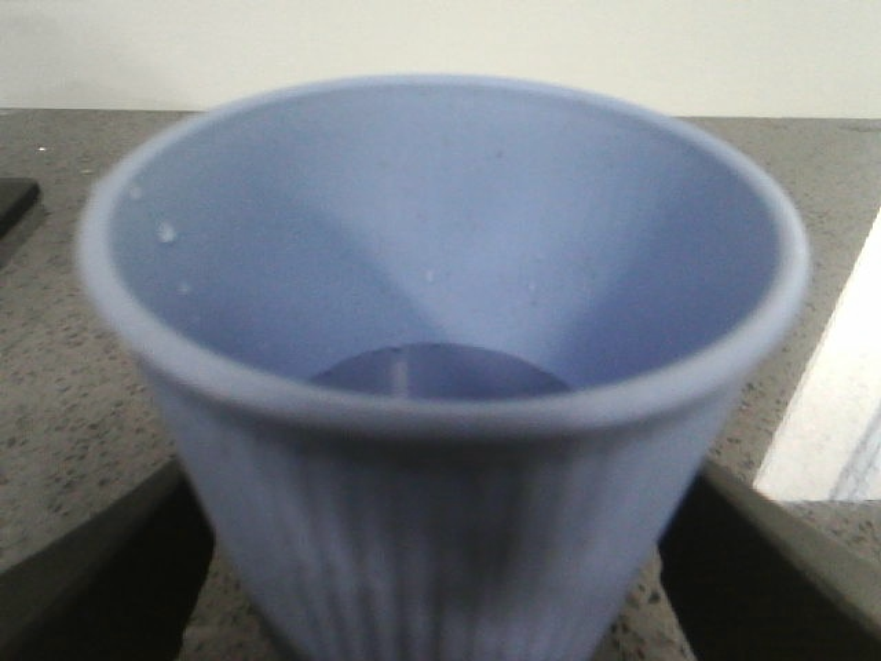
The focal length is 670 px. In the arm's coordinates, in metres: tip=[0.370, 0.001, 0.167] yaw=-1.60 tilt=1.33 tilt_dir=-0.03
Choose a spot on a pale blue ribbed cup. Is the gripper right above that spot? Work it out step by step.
Pale blue ribbed cup: at (307, 227)
Spot straight below the gripper: (453, 649)
Gap right in the picture: about -0.023 m
Gap up in the picture: about 0.026 m
Picture right, in the arm's axes = (cos(yaw), sin(yaw)) = (cos(-1.60), sin(-1.60)) = (-0.029, -1.000)
Picture up, in the arm's axes = (-sin(yaw), cos(yaw)) = (1.000, -0.029)
Move = gap right * picture right + gap up * picture up = -0.023 * (-0.029, -1.000) + 0.026 * (1.000, -0.029) = (0.027, 0.022) m
Target = tip + move = (0.370, 0.001) + (0.027, 0.022) = (0.397, 0.023) m
Distance to move = sqrt(0.027^2 + 0.022^2) = 0.035 m
Lined up (within 0.02 m)? 0.035 >= 0.02, so no
